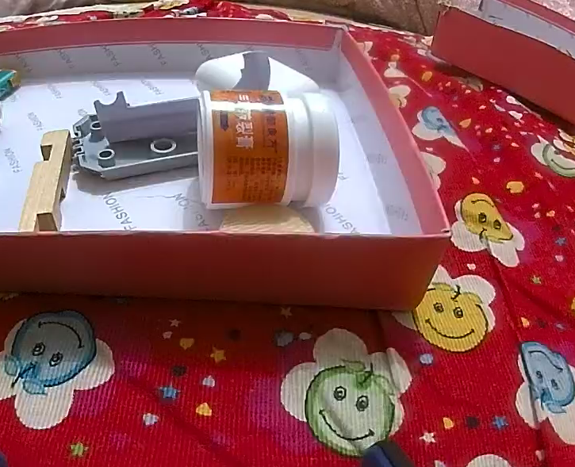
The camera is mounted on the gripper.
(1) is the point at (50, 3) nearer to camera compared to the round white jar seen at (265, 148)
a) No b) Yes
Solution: a) No
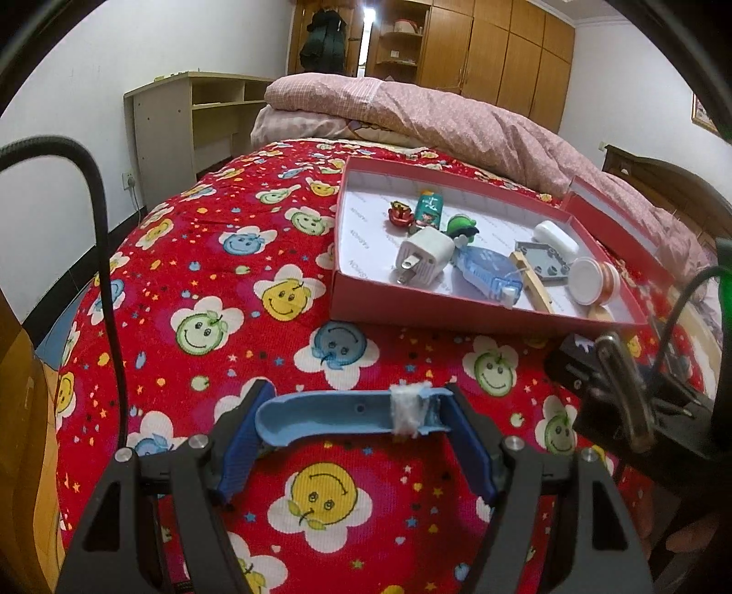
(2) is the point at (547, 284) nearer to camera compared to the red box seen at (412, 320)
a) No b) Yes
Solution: a) No
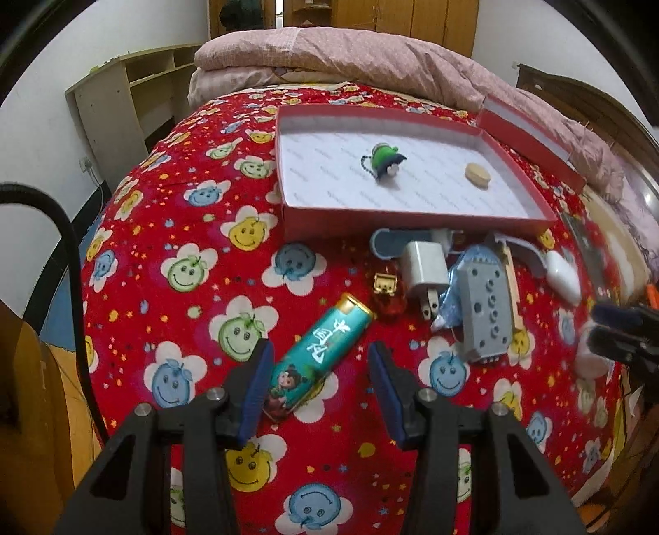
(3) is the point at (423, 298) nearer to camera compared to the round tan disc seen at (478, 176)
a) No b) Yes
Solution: b) Yes
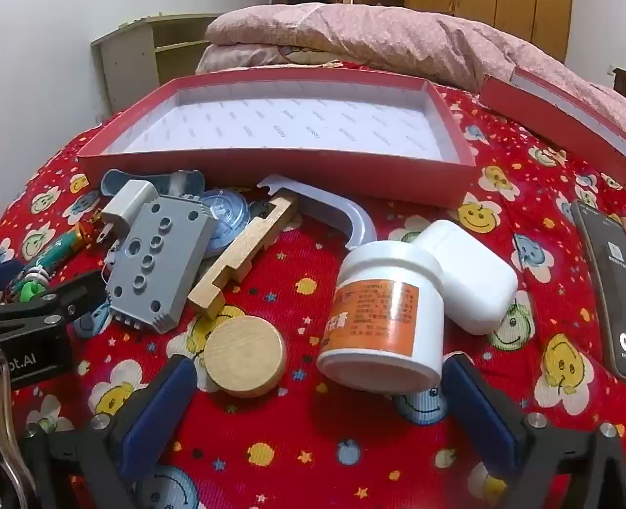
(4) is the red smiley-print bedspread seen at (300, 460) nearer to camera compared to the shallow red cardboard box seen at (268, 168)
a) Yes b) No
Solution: a) Yes
